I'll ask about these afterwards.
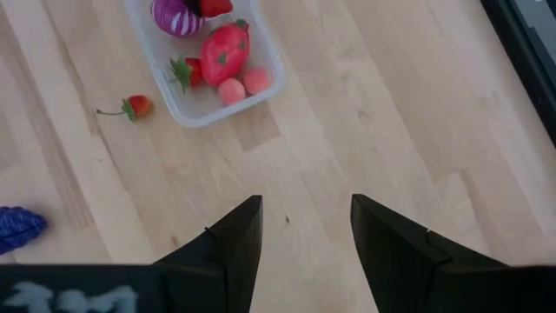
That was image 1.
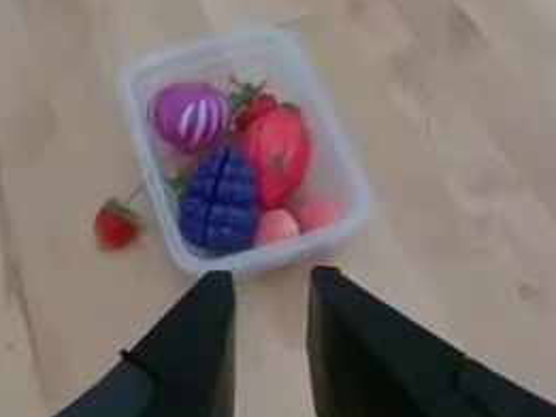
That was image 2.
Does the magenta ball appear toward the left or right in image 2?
left

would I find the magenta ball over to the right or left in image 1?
left

